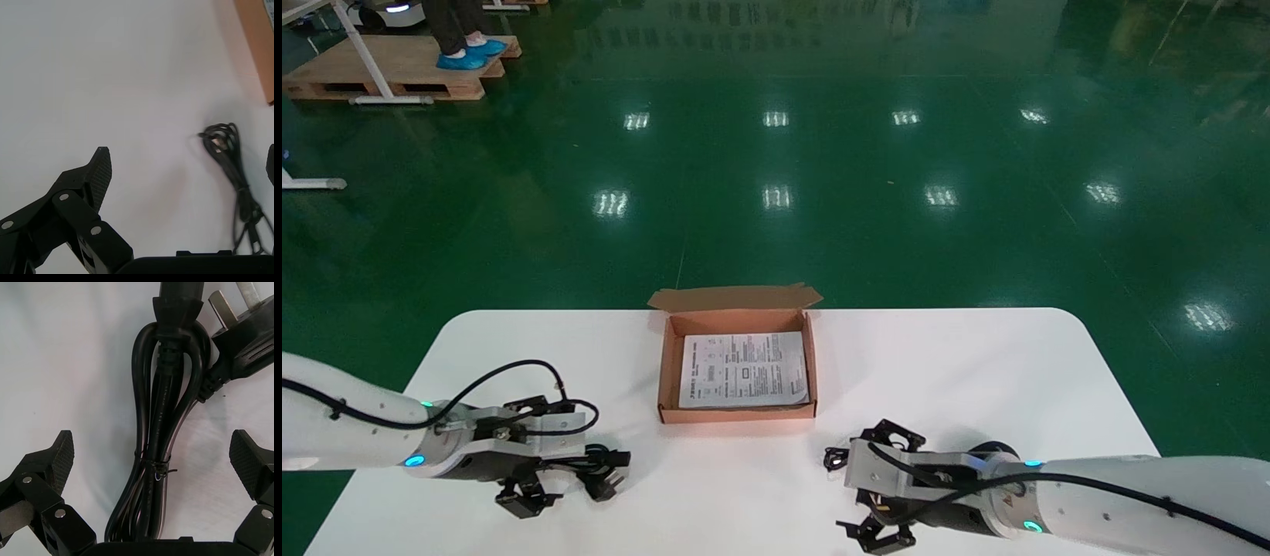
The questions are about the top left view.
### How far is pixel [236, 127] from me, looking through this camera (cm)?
22.7 centimeters

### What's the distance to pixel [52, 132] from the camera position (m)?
0.215 meters

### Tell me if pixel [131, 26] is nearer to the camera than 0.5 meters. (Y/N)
Y

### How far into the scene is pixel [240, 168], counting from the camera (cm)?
22.0 centimeters

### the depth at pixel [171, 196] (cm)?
22.1 centimeters

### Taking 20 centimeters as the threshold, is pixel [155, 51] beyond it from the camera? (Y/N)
Y

